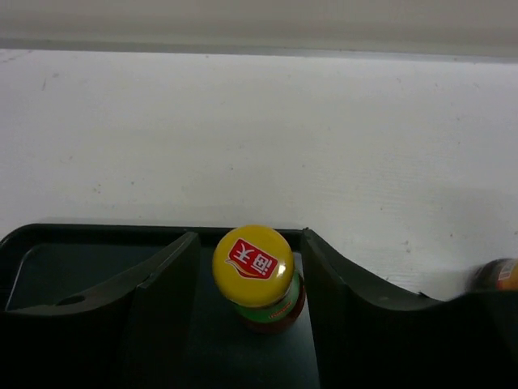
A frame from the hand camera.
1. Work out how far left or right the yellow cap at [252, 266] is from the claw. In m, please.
Right 0.002 m
